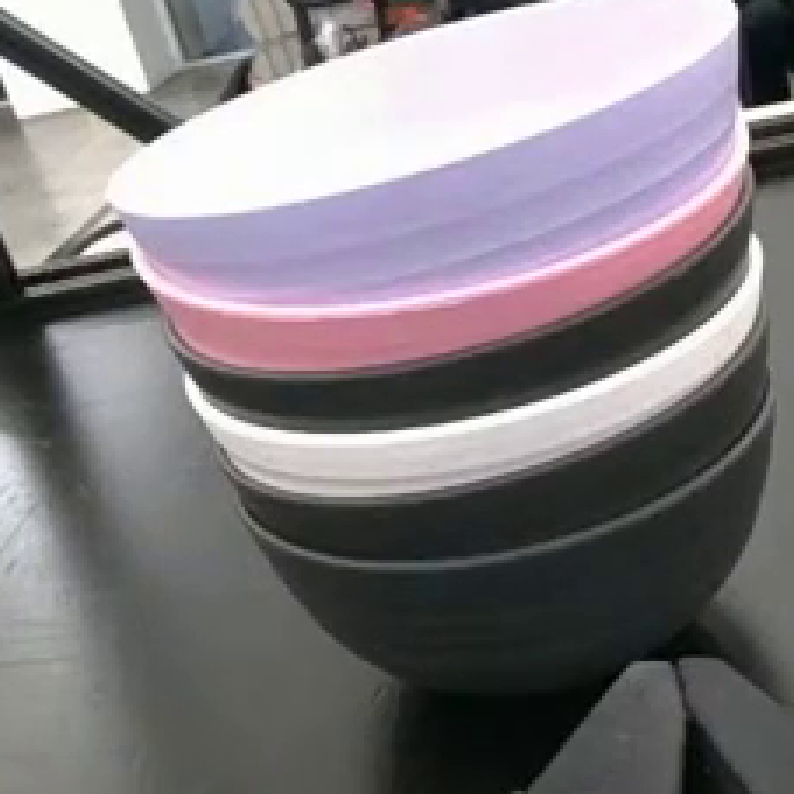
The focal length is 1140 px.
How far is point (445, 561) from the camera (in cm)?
25.5
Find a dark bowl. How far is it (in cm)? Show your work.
Location: (529, 617)
Edge pixels: (318, 620), (748, 525)
Size in the image = √((748 - 318)² + (620 - 525)²) = 440 px
Physical size ≈ 11.1 cm
Depth = focal length · physical size / size in the image = 1140 · 11.1 / 440 = 28.8 cm
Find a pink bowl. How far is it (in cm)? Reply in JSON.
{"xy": [281, 337], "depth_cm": 23.2}
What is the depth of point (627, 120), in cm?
21.8
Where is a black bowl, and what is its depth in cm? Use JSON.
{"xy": [452, 386], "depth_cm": 23.5}
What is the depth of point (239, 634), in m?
0.390
